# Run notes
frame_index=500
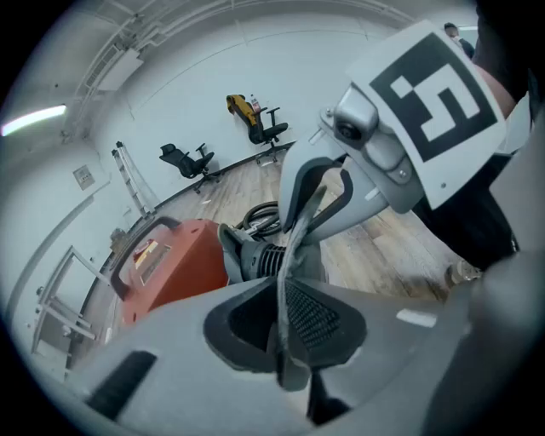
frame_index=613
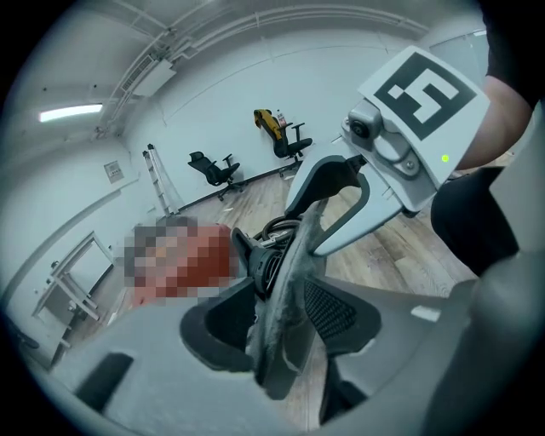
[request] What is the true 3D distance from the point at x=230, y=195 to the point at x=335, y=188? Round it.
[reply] 2.5 meters
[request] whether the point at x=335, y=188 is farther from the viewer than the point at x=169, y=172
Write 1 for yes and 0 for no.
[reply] 0
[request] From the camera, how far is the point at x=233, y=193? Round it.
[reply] 2.4 meters
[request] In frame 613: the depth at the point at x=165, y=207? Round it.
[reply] 2.9 meters
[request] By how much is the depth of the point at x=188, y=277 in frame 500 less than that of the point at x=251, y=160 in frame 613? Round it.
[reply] 2.4 meters
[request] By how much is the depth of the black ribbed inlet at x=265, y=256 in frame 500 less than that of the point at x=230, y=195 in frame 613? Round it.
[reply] 2.3 meters
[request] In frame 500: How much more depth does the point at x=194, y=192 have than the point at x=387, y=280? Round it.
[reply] 1.9 meters
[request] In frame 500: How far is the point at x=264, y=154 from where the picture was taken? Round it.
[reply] 2.3 meters
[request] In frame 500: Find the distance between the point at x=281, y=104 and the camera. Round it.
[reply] 1.9 meters
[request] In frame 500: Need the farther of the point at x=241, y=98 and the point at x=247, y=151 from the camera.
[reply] the point at x=247, y=151
